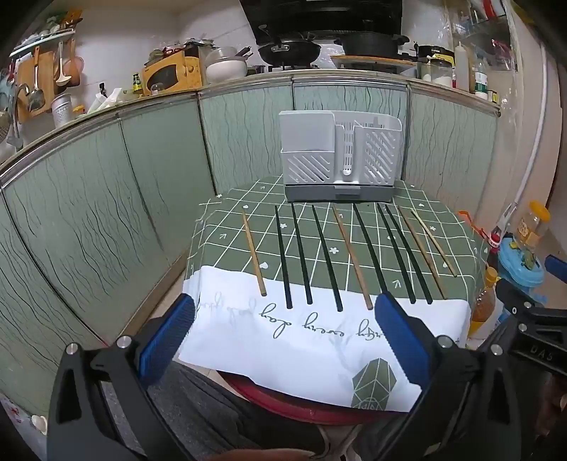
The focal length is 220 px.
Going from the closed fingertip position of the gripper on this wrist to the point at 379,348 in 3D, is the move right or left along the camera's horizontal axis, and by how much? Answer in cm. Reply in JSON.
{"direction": "right", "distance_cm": 10.2}

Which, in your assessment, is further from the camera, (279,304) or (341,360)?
(279,304)

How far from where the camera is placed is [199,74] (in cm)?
88.7

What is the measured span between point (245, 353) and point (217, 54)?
1075 mm

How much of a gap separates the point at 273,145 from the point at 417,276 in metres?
0.784

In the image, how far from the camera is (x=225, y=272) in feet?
0.997

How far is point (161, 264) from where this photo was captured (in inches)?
31.07

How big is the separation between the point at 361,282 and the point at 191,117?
95.9 centimetres

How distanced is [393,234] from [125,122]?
0.817 meters

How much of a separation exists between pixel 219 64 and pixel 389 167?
818 mm

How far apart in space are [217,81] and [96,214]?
2.375 ft

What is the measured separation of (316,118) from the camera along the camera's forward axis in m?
0.366

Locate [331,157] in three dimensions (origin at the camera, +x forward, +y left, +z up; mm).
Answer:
(392, -92, 149)

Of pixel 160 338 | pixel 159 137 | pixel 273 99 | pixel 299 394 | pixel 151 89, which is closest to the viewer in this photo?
pixel 160 338

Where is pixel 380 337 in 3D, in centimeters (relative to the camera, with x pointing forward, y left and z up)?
(20.3, -10.5, -11.1)

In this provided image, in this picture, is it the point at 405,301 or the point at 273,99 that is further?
the point at 273,99

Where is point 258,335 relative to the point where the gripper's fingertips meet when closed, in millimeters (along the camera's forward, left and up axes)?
(95, 28, -77)

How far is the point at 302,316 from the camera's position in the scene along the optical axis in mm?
242

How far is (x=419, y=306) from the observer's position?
22.9cm

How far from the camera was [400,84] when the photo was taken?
567 millimetres

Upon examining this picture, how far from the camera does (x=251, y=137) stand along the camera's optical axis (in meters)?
0.874

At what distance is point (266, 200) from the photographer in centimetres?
46.9

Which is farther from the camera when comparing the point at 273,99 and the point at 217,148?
the point at 217,148

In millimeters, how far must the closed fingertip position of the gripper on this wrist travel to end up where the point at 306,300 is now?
140

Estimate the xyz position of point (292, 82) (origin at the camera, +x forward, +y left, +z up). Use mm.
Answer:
(687, -34, 591)

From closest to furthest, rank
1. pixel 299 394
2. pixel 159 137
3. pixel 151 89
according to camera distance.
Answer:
pixel 299 394, pixel 159 137, pixel 151 89

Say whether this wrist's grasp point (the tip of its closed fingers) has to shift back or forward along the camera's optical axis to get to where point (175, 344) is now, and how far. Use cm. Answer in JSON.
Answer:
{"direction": "back", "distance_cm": 5.0}
